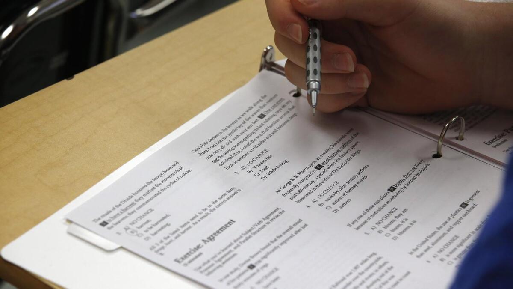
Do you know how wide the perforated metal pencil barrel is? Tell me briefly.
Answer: The true width of the perforated metal pencil barrel is 0.8 centimetres.
